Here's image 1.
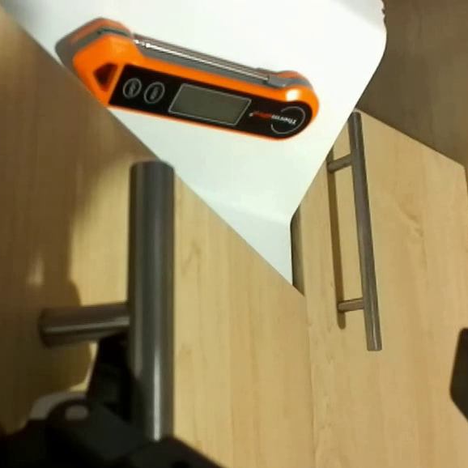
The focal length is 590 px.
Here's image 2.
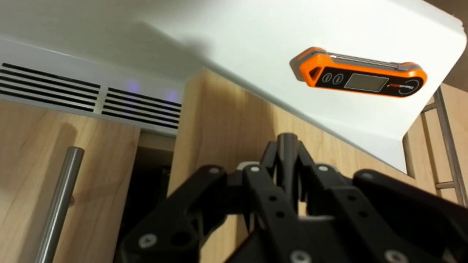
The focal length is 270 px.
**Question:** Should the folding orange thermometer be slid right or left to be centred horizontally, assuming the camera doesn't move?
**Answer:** left

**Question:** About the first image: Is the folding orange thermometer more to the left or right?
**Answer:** left

